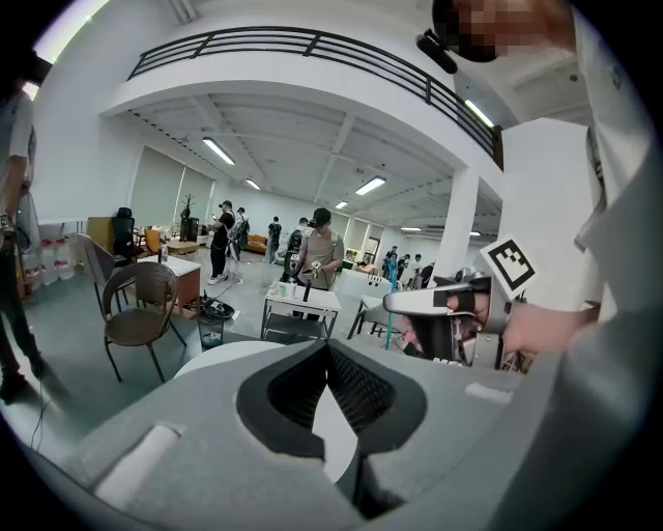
<question>Hey, which is nearer the camera, the spot at pixel x=198, y=313 or the spot at pixel x=295, y=211?</question>
<answer>The spot at pixel x=198, y=313</answer>
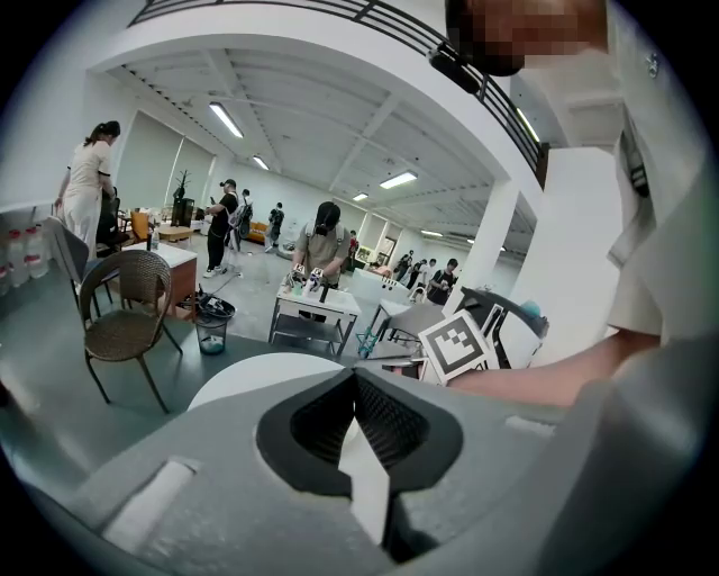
<question>Hey, which is nearer the camera, the spot at pixel x=235, y=214 or the spot at pixel x=445, y=362?</question>
<answer>The spot at pixel x=445, y=362</answer>
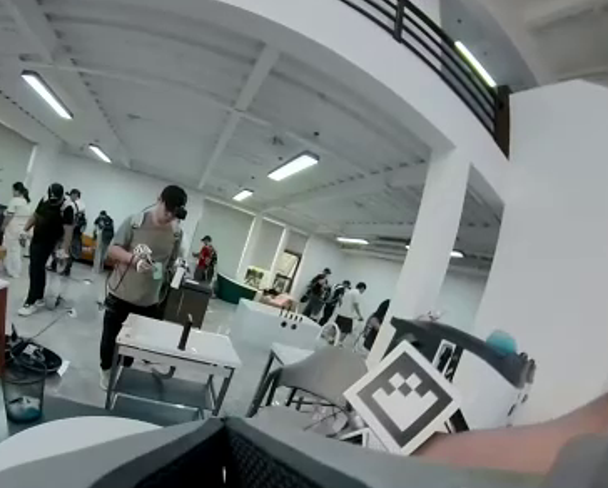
<question>Hey, which is nearer the camera, the spot at pixel x=405, y=335 or the spot at pixel x=343, y=193?</question>
<answer>The spot at pixel x=405, y=335</answer>
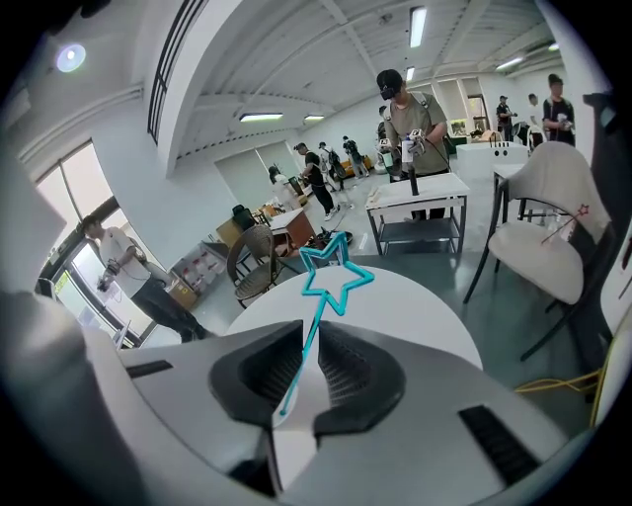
<question>Hey, which is nearer the camera, the spot at pixel x=375, y=328 or the spot at pixel x=227, y=149?</question>
<answer>The spot at pixel x=375, y=328</answer>
